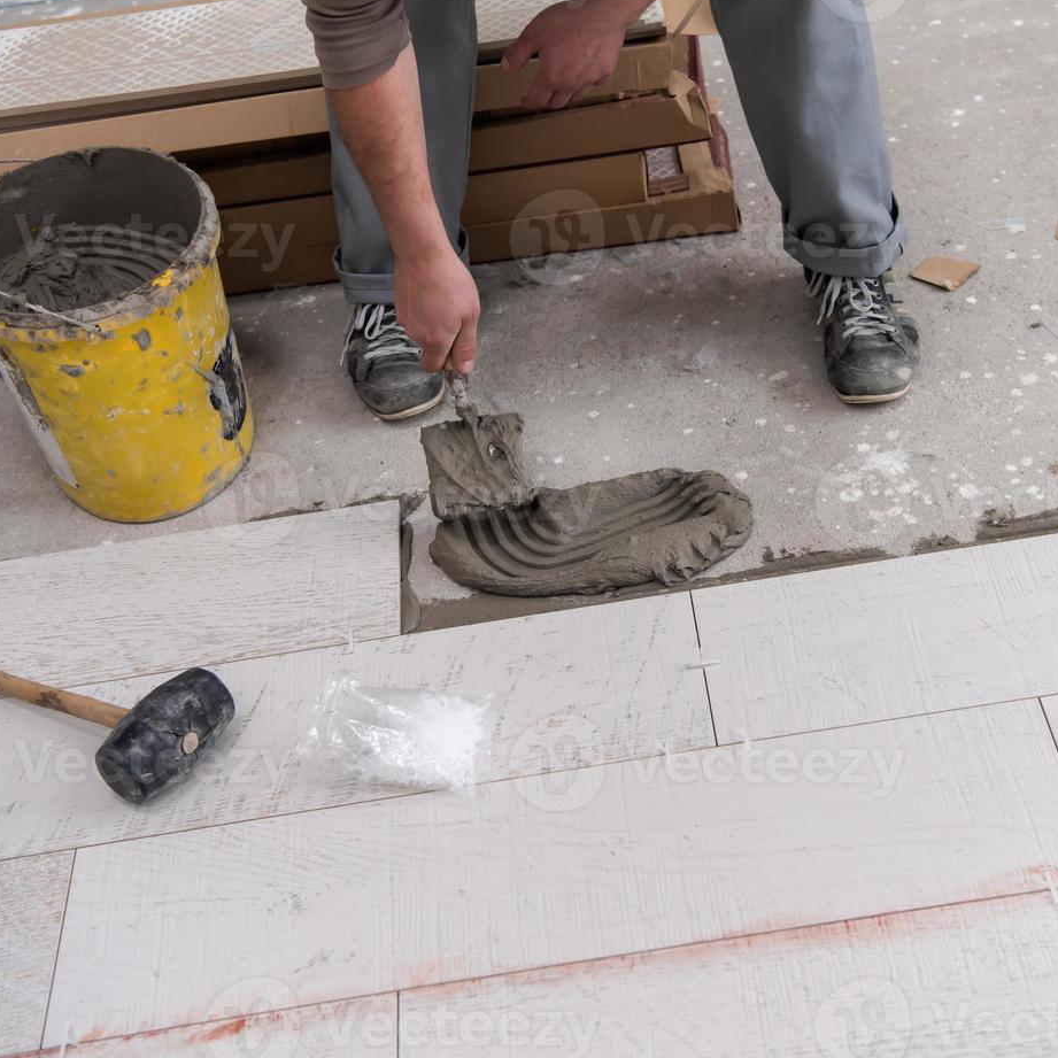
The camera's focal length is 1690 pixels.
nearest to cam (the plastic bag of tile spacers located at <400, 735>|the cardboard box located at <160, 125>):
the plastic bag of tile spacers
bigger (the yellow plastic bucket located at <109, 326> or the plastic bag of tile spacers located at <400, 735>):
the yellow plastic bucket
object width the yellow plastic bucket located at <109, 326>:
1 foot
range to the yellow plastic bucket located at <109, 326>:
6 feet
